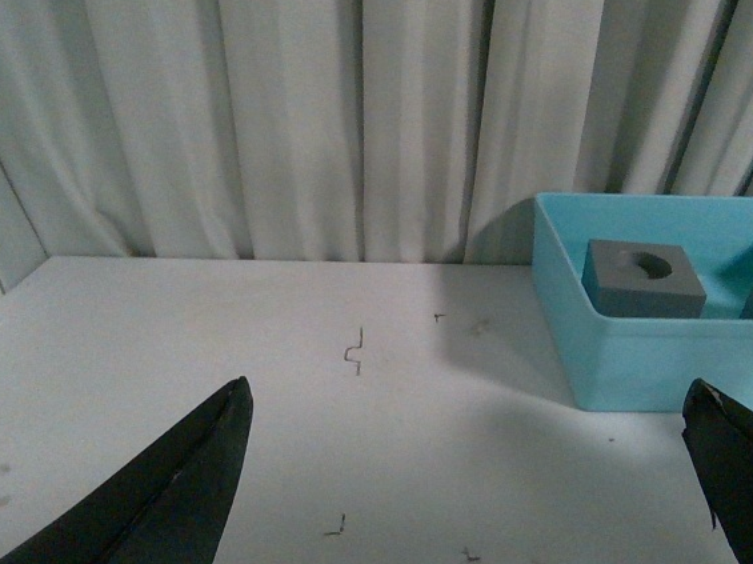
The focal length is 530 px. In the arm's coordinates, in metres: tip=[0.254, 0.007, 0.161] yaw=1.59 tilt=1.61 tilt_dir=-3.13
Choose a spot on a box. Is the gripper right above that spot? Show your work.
Box: at (627, 364)
Spot straight below the gripper: below the picture
Error right in the picture ≈ 0.170 m
Error up in the picture ≈ 0.252 m
Picture right, in the arm's axes = (cos(yaw), sin(yaw)) = (cos(1.59), sin(1.59)) = (-0.019, 1.000)
Picture up, in the arm's axes = (-sin(yaw), cos(yaw)) = (-1.000, -0.019)
Move = error right × picture right + error up × picture up = 0.170 × (-0.019, 1.000) + 0.252 × (-1.000, -0.019) = (-0.255, 0.165) m
Target = tip + move = (0.254, 0.007) + (-0.255, 0.165) = (-0.001, 0.172) m
Distance to move = √((-0.255)² + 0.165²) = 0.304 m
Lined up (within 0.02 m)? 0.304 ≥ 0.02, so no
